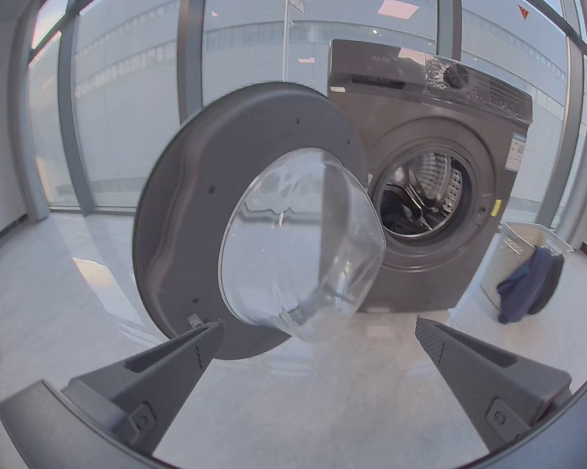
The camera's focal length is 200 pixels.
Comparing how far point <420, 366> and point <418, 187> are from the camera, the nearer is point <420, 366>.
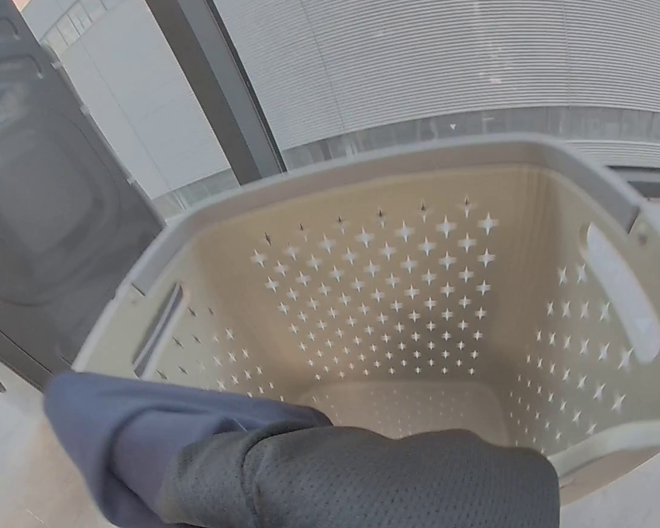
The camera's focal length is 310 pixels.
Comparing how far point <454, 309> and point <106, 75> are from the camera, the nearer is point <454, 309>.
